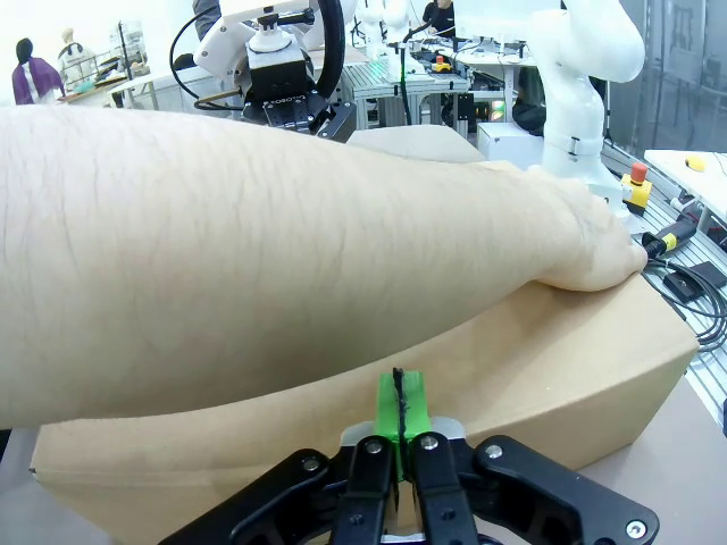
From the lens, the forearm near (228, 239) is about 9.2 centimeters away.
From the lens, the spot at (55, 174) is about 7.1 centimeters away.
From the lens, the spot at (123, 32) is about 351.9 centimeters away.
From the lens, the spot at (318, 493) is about 9.4 centimeters away.
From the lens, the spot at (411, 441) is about 10.6 centimeters away.
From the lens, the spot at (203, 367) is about 9.7 centimeters away.
